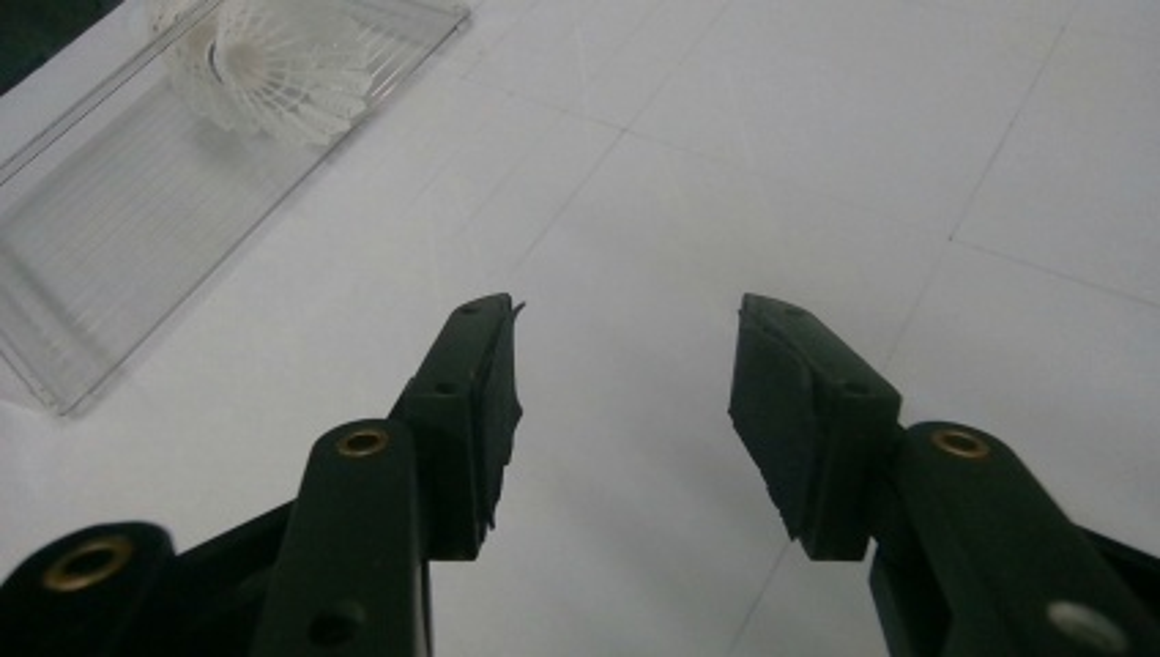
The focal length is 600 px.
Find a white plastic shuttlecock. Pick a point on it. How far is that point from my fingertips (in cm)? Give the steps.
Where the fingertips would meet: at (626, 363), depth ≈ 11.2 cm
White plastic shuttlecock: at (272, 61), depth ≈ 27.3 cm
Ahead = object depth − fingertip depth = 27.3 − 11.2 = 16.1 cm
Right of the fingertips ≈ -15.1 cm
Down from the fingertips ≈ -13.0 cm
Distance = √(ahead² + right² + down²) = √(16.1² + (-15.1)² + (-13.0)²) = 25.6 cm
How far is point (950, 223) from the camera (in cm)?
18.4
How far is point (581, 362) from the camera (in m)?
0.190
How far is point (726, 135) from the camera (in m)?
0.222
